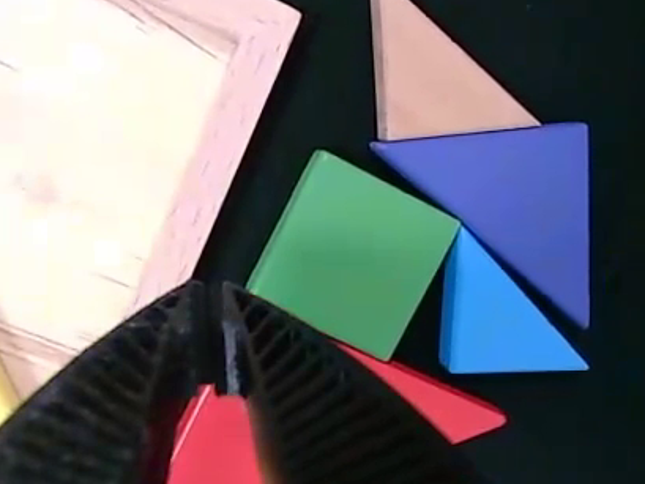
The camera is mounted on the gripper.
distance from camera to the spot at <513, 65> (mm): 168
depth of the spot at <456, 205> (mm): 166
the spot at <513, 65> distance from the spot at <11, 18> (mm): 111
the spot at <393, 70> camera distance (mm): 159
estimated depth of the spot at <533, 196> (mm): 169
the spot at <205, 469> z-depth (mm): 162
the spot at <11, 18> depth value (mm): 143
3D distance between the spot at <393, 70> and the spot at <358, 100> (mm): 10
